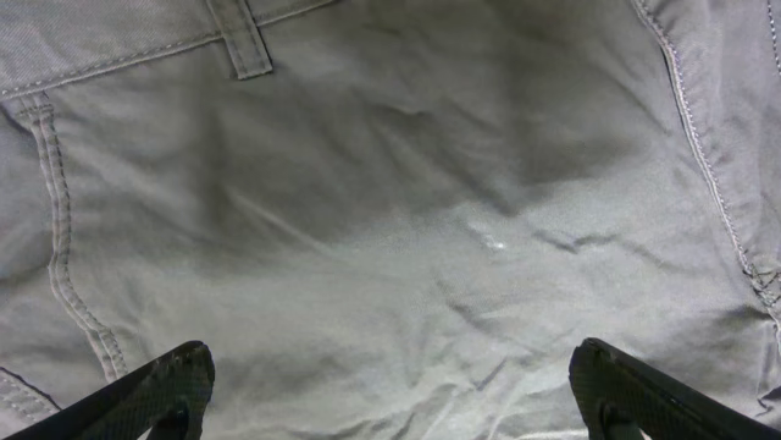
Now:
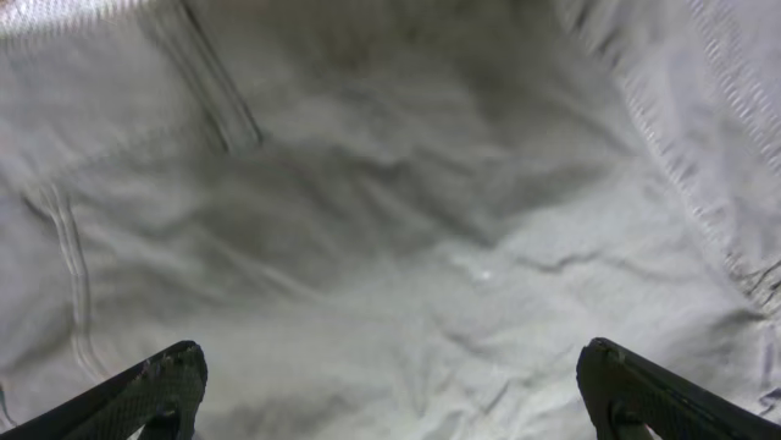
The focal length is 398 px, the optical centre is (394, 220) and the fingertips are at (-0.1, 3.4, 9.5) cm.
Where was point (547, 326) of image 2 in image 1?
[552, 306]
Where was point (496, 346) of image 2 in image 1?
[498, 321]
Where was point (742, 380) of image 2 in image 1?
[741, 377]
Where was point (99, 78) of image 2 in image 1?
out of view
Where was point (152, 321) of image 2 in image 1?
[139, 257]
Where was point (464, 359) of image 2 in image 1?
[464, 331]
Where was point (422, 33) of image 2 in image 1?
out of view
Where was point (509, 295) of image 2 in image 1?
[520, 269]
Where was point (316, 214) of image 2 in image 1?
[328, 159]
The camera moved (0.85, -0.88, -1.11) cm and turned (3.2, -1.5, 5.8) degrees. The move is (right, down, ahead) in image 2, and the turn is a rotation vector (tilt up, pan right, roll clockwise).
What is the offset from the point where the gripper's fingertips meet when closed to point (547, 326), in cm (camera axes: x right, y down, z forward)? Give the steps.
In image 1: (552, 306)
Lens distortion: small
Corrected for the turn = (552, 306) rotated by (-3.2, 1.5, -5.8) degrees = (576, 313)
Parallax in x = 576 − 547 = 29 px
Pixels from centre = 576 − 394 = 182 px
Depth = (focal length × move right − pixels from centre × move ahead) / parallax = (398 × 0.85 − 182 × (-1.11)) / 29 = (338.3 − (-202.02)) / 29 = 540.32 / 29 = 18.6 cm
Right of the camera = (x − centre x) × depth / focal length = (547 − 394) × 18.6 / 398 = 7.2 cm
Down from the camera = (y − centre y) × depth / focal length = (326 − 220) × 18.6 / 398 = 5.0 cm
From the fingertips = (right, down, depth) − fingertips = (7.2, 5.0, 18.6) − (-0.1, 3.4, 9.5) = (7.3, 1.6, 9.1) cm
Would the fingertips close on that exact spot? no
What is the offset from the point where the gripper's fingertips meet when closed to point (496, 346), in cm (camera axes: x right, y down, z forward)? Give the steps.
In image 1: (498, 321)
Lens distortion: small
Corrected for the turn = (498, 321) rotated by (-3.2, 1.5, -5.8) degrees = (522, 334)
Parallax in x = 522 − 496 = 26 px
Pixels from centre = 522 − 394 = 128 px
Depth = (focal length × move right − pixels from centre × move ahead) / parallax = (398 × 0.85 − 128 × (-1.11)) / 26 = (338.3 − (-142.08)) / 26 = 480.38 / 26 = 18.5 cm
Right of the camera = (x − centre x) × depth / focal length = (496 − 394) × 18.5 / 398 = 4.7 cm
Down from the camera = (y − centre y) × depth / focal length = (346 − 220) × 18.5 / 398 = 5.9 cm
From the fingertips = (right, down, depth) − fingertips = (4.7, 5.9, 18.5) − (-0.1, 3.4, 9.5) = (4.8, 2.5, 9.0) cm
Would the fingertips close on that exact spot? no
